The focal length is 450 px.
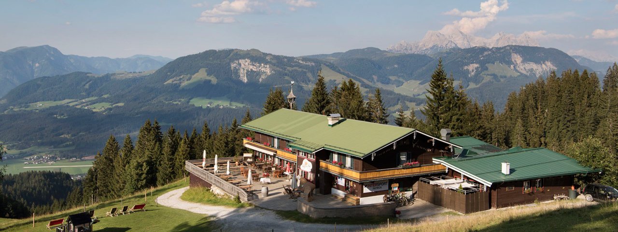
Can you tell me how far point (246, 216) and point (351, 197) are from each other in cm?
927

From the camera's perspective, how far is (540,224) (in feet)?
87.0

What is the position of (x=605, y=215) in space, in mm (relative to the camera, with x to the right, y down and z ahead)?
(16921, 5668, 25562)

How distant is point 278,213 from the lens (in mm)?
36844

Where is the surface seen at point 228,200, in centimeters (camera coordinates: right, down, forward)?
(-779, 821, 4338)

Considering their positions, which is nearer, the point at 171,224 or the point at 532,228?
the point at 532,228

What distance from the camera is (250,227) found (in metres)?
33.3

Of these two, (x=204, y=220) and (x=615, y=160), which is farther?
(x=615, y=160)

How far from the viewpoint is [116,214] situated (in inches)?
1644

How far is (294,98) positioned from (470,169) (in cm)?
3536

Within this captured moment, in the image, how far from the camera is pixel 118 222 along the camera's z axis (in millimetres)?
38594

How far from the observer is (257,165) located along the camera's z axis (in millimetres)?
54844

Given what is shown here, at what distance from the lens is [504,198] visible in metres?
37.9

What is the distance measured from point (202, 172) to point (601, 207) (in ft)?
129

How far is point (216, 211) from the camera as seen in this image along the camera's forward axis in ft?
131

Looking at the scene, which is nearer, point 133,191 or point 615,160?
point 615,160

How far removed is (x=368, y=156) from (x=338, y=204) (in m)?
4.88

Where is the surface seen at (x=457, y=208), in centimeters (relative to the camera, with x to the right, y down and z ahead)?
(1237, 766, 3728)

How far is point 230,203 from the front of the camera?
42.2 m

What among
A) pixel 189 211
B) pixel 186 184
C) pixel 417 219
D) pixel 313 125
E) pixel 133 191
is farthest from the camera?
pixel 133 191

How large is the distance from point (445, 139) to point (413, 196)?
708 centimetres

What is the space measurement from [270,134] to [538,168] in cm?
2864

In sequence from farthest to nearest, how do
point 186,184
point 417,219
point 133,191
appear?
point 133,191
point 186,184
point 417,219
